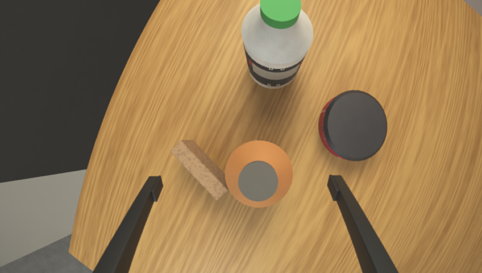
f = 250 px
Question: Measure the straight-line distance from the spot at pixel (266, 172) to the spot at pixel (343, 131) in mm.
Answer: roughly 135 mm

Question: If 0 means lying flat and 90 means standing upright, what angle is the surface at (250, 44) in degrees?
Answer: roughly 57°

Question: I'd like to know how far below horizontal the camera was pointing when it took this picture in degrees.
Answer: roughly 85°

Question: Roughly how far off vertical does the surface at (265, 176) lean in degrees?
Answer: roughly 90°

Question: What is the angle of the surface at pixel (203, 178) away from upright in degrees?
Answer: roughly 90°

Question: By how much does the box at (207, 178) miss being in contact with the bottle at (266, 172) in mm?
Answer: roughly 9 mm

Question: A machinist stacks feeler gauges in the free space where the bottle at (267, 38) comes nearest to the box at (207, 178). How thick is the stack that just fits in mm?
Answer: roughly 110 mm

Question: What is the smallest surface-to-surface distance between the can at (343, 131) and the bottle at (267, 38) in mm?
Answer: roughly 52 mm

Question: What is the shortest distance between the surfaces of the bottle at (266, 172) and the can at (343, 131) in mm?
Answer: roughly 52 mm

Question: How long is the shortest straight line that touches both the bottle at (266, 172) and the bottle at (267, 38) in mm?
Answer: roughly 66 mm

